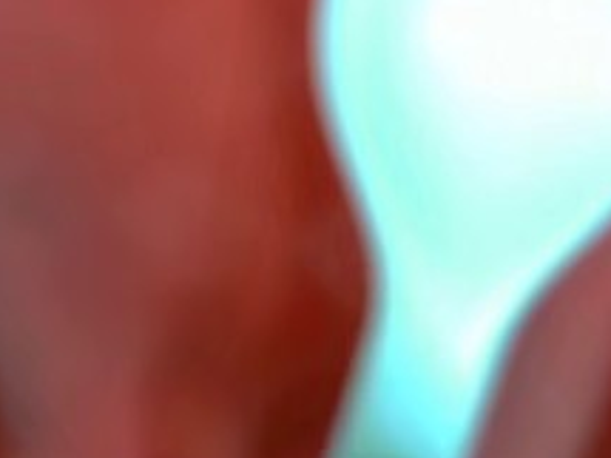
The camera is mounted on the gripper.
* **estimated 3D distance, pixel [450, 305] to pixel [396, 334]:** 0.7 cm
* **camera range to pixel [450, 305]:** 9.6 cm
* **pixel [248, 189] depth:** 9.4 cm
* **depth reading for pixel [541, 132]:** 8.8 cm
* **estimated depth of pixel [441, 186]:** 9.0 cm
